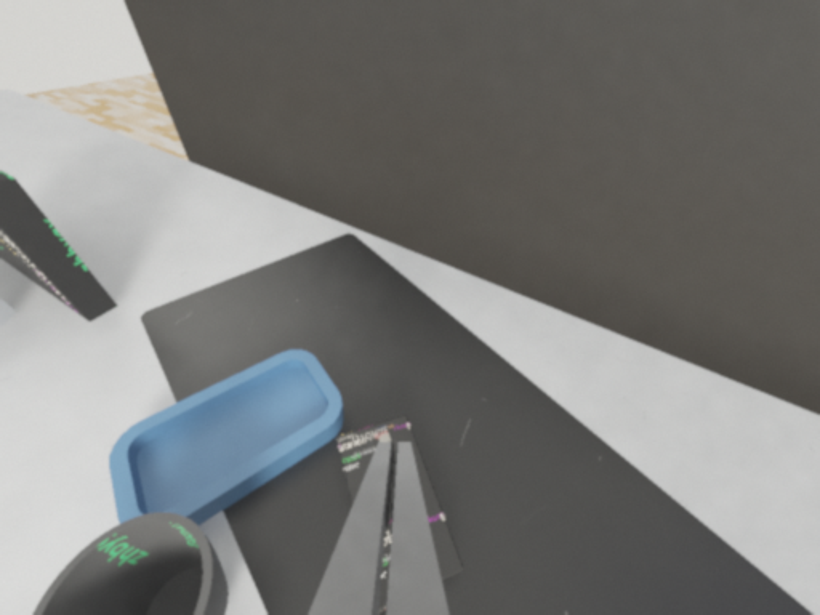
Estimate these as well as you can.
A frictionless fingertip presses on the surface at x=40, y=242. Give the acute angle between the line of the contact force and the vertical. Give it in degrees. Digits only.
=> 90
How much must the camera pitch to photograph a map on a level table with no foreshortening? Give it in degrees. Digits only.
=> 44
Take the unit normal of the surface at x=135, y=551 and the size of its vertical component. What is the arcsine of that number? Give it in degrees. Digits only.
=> 10
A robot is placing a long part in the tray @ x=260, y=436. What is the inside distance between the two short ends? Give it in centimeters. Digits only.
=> 10.9
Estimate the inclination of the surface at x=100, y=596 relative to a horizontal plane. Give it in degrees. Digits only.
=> 79
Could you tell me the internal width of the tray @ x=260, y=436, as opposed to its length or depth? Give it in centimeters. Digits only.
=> 5.3
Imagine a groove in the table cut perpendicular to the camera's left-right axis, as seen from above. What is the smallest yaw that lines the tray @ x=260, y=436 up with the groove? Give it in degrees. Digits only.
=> 48
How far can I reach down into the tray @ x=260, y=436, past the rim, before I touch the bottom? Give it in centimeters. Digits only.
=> 1.1
